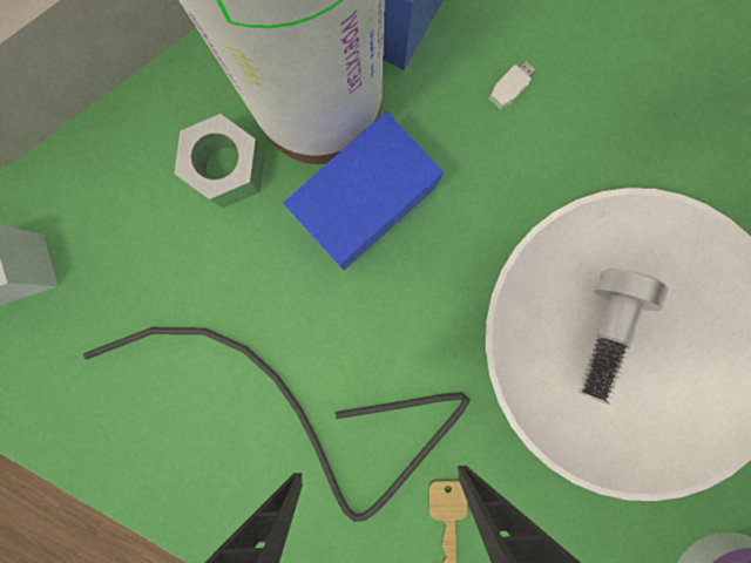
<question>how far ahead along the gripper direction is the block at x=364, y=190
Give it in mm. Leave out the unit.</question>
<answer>74</answer>
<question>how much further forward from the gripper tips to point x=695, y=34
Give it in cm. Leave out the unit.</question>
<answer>10.8</answer>
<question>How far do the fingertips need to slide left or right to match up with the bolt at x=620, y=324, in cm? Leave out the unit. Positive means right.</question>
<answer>11.7</answer>
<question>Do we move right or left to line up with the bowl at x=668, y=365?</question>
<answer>right</answer>
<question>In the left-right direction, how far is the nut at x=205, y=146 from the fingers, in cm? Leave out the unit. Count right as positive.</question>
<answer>-9.1</answer>
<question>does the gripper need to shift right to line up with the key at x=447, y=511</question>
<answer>Yes.</answer>
